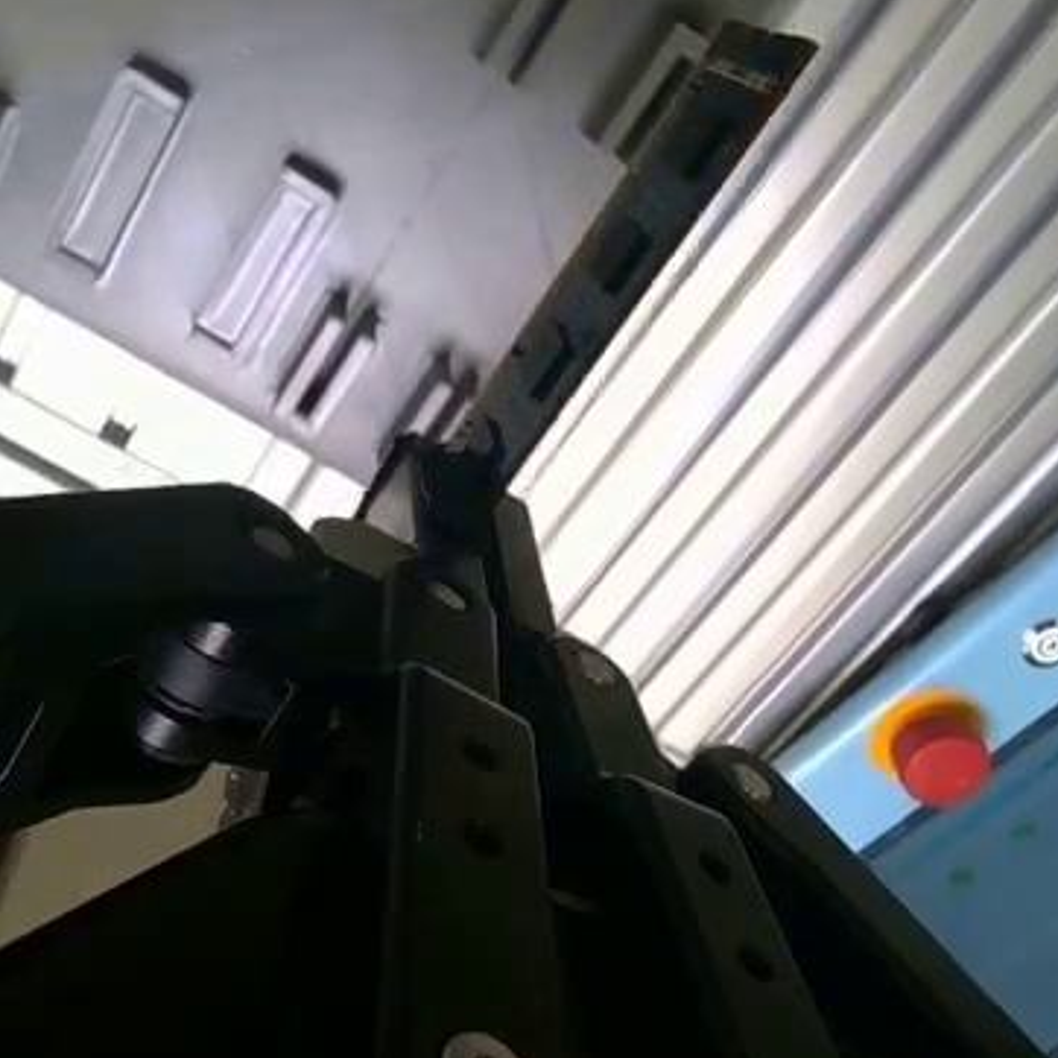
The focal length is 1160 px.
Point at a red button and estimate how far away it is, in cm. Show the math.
Location: (939, 758)
Edges: (921, 717), (963, 801)
Apparent span = √((963 - 921)² + (801 - 717)²) = 94 px
Actual span ≈ 3.0 cm
Distance from the camera = focal length · actual span / apparent span = 1160 · 3.0 / 94 = 37.0 cm
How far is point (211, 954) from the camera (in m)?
0.073
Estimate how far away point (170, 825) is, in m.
0.481
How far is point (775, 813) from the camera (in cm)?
11.0
